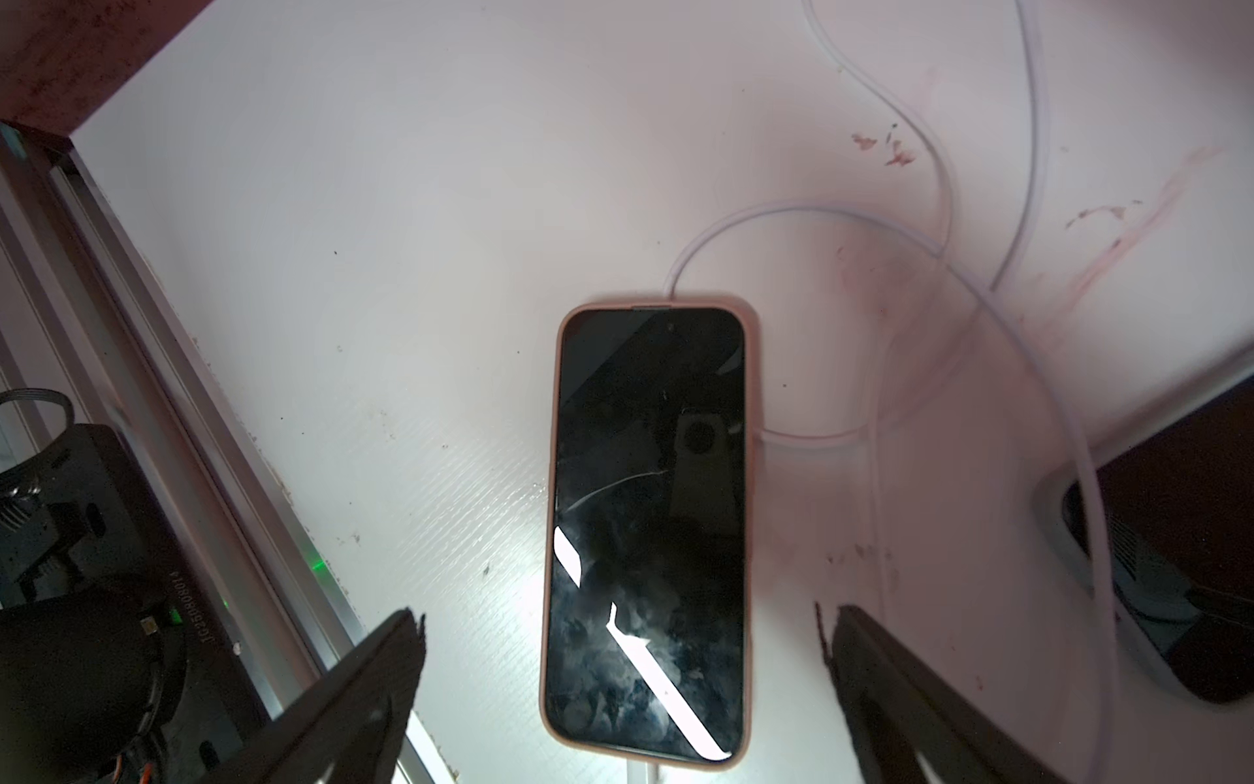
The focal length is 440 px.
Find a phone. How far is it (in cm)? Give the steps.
Location: (655, 401)
Opposite edges: (547, 530), (747, 536)
Size in the image = √((747 − 547)² + (536 − 530)²) = 200 px
Real size ≈ 7.2 cm
Distance = focal length × real size ÷ size in the image = 440 × 7.2 ÷ 200 = 15.8 cm
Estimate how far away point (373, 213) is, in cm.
20.7
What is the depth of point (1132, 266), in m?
0.159
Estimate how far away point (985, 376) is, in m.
0.161
